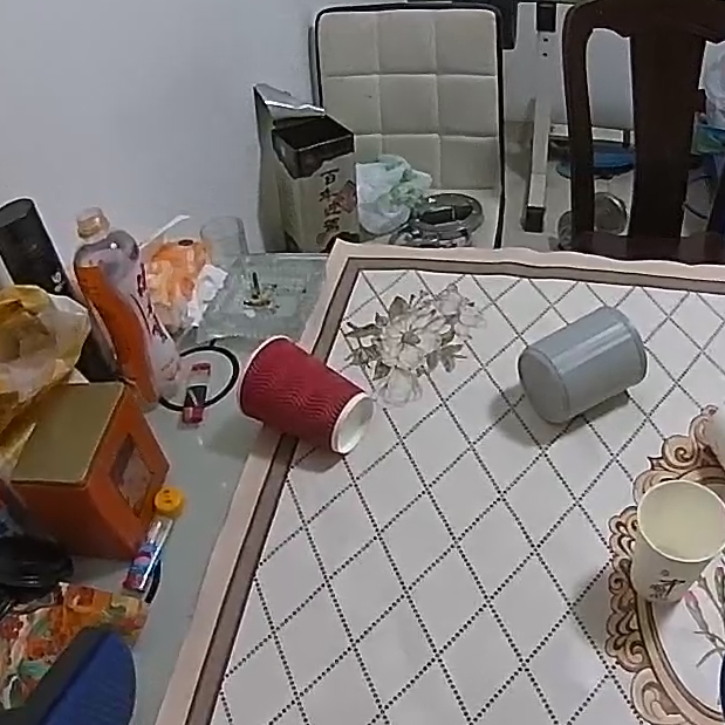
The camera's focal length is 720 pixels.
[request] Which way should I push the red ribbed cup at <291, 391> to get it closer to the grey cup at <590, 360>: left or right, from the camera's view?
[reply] right
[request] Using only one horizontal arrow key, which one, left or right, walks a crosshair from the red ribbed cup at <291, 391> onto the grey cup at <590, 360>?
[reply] right
